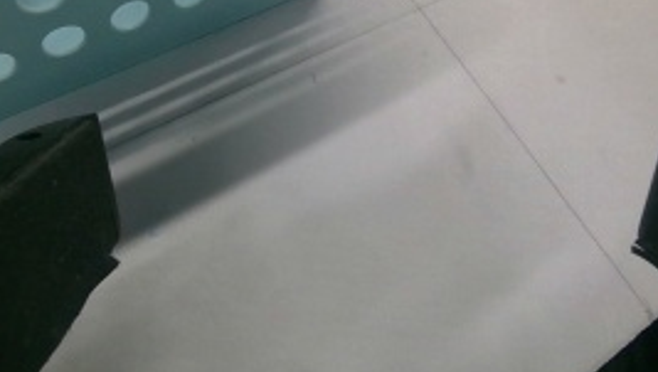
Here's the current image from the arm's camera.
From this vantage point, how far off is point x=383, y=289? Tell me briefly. The estimated depth of point x=383, y=289 from the camera is 128 mm.
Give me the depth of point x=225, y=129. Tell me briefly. Along the camera's viewing axis, point x=225, y=129 is 137 mm out.
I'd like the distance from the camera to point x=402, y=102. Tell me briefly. The depth of point x=402, y=102 is 149 mm.
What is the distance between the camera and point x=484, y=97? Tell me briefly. The distance between the lens and point x=484, y=97 is 153 mm.
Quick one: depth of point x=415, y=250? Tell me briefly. The depth of point x=415, y=250 is 133 mm.
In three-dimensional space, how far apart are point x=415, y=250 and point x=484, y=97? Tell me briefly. The segment joining point x=415, y=250 and point x=484, y=97 has a length of 52 mm.
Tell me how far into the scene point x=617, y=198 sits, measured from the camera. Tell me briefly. The camera sees point x=617, y=198 at a depth of 148 mm.
